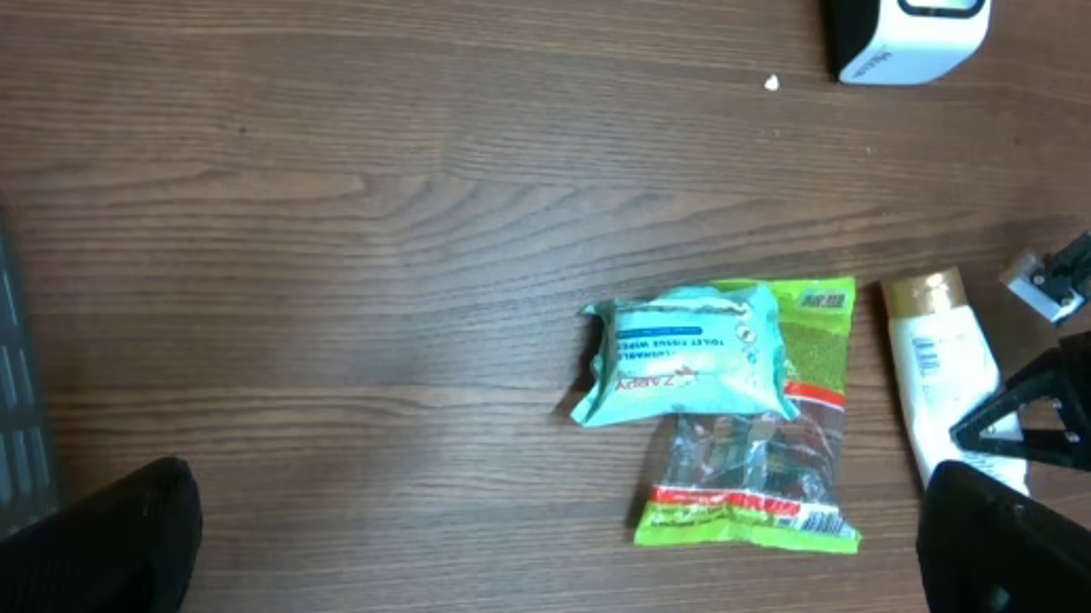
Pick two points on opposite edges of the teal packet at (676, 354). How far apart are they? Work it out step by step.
True size ≈ 11.2 cm
Edge pixels: (594, 358), (783, 350)
Apparent size = √((783 − 594)² + (358 − 350)²) = 189 px
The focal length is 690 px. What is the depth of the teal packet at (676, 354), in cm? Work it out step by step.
Depth = focal length × true size ÷ apparent size = 690 × 11.2 ÷ 189 = 40.9 cm
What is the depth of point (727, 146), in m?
0.47
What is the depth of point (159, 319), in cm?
37.1
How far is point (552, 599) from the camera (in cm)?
39.9
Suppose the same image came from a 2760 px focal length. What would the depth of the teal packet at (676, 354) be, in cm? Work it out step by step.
Depth = focal length × true size ÷ apparent size = 2760 × 11.2 ÷ 189 = 163.6 cm
